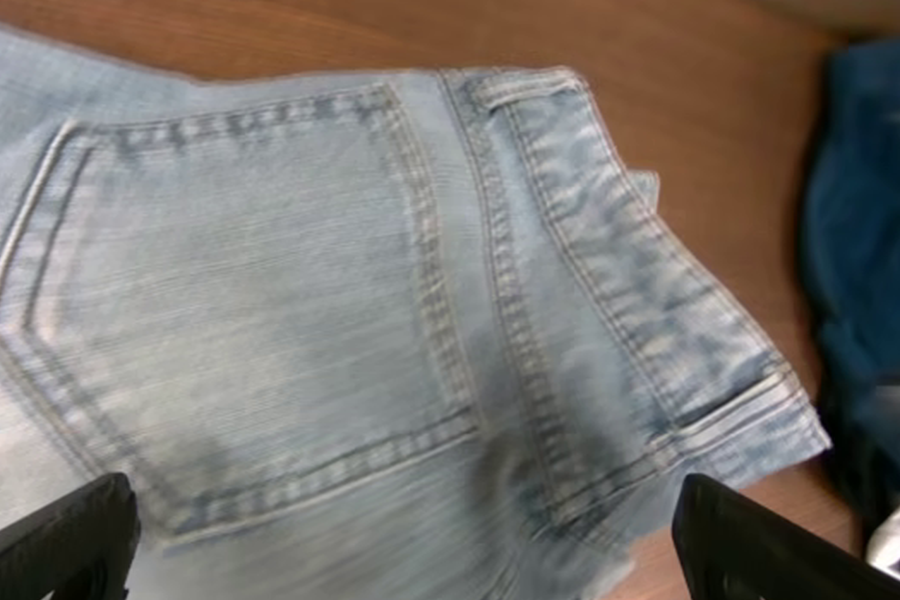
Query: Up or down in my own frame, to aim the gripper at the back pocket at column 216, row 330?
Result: Down.
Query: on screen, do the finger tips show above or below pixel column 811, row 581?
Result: Above.
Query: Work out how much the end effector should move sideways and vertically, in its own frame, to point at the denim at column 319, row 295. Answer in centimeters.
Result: Left: 3.5 cm and down: 2.0 cm.
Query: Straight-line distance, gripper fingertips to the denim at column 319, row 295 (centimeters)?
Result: Approximately 13.3 cm.
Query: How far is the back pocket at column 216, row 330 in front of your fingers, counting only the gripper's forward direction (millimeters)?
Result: Approximately 103 mm.
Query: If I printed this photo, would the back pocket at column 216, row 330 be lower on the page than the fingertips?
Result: No.
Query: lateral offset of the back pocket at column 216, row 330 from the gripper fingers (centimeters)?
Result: Left: 6.8 cm.
